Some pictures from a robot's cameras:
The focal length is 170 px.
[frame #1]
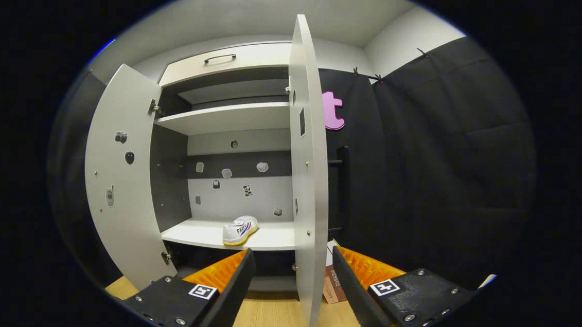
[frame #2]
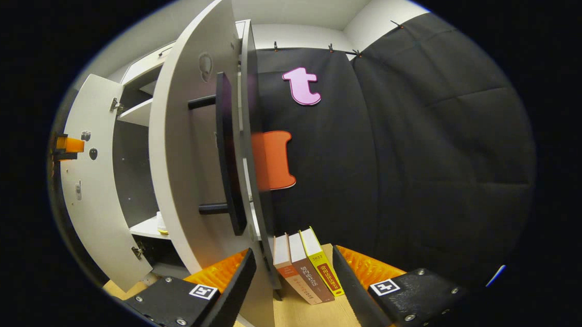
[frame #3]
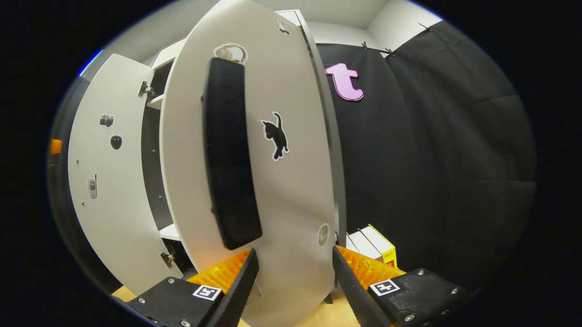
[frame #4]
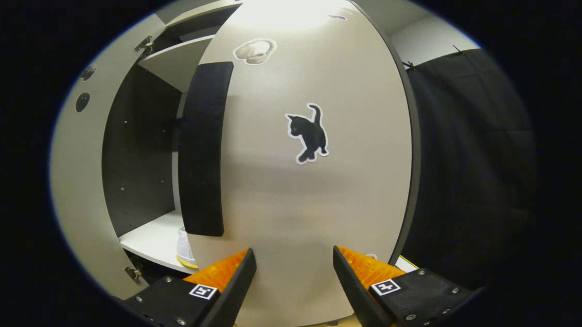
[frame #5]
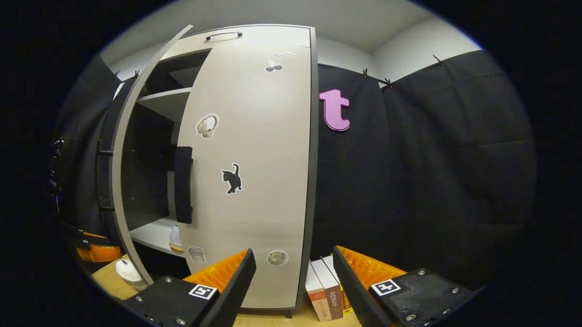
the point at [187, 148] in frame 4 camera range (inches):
3.8
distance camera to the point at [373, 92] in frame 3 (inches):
31.1
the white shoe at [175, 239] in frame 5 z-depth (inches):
10.5
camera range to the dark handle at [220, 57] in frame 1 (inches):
17.6
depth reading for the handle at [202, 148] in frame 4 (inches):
3.9
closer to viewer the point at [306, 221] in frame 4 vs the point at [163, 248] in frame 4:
point at [306, 221] in frame 4
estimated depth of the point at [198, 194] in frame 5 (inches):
10.3
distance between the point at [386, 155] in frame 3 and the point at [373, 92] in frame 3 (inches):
16.8
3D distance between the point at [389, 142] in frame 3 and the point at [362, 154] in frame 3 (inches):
7.2
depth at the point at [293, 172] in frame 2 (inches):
32.5
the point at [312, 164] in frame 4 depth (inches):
5.8
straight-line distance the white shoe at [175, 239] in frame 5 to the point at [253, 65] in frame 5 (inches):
18.9
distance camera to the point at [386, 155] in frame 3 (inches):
29.8
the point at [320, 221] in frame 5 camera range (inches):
33.3
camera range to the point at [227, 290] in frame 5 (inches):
2.6
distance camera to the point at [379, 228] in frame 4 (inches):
6.3
